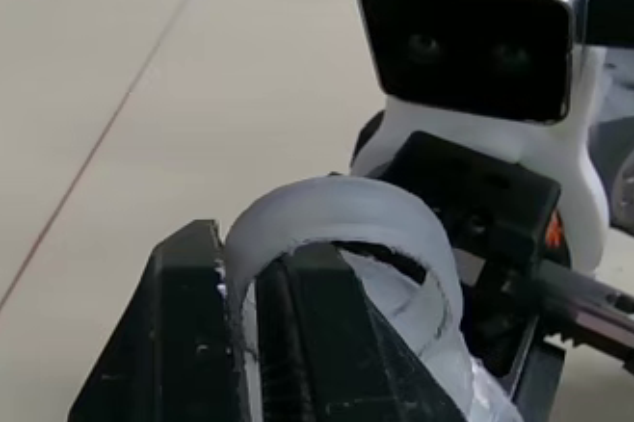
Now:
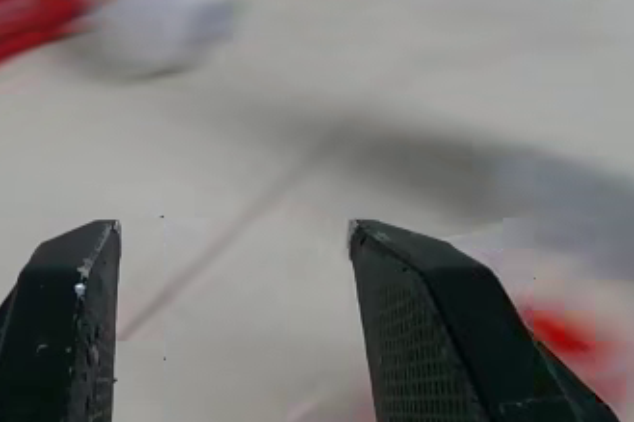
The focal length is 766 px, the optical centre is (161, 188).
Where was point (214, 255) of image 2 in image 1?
[2, 308]
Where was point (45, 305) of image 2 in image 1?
on the gripper
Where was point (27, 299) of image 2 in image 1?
on the gripper
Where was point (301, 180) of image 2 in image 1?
[77, 194]
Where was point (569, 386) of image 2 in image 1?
on the gripper
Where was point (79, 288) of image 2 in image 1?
on the gripper
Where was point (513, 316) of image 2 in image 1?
on the gripper
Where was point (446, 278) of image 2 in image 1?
on the gripper
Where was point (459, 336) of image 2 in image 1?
on the gripper
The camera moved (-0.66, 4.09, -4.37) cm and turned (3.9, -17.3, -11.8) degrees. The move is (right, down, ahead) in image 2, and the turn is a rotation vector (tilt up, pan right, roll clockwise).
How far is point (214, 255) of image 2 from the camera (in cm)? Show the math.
Match in image 1: (2, 308)
Lens distortion: small
Corrected for the turn = (2, 308) rotated by (-3.9, 17.3, 11.8) degrees = (207, 348)
Parallax in y = 348 − 255 = 93 px
Pixels from centre = 348 − 188 = 160 px
Depth = (focal length × move down − pixels from centre × move ahead) / parallax = (766 × 4.09 − 160 × (-4.37)) / 93 = (3132.94 − (-699.2)) / 93 = 3832.14 / 93 = 41.2 cm
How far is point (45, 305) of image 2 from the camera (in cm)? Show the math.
Match in image 1: it moves with the camera, so can't triangulate
Estimated depth ≈ 7.5 cm
